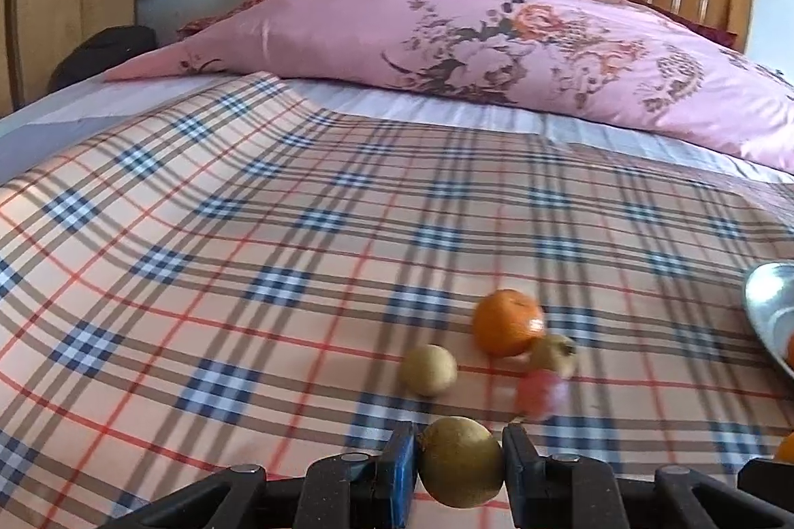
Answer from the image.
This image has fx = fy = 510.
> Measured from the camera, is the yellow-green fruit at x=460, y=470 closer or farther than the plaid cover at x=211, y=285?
Closer
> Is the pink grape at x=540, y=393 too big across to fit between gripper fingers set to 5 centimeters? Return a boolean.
False
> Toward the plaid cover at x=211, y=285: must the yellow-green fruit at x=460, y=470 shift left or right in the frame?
Left
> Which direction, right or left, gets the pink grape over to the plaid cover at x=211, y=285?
Left
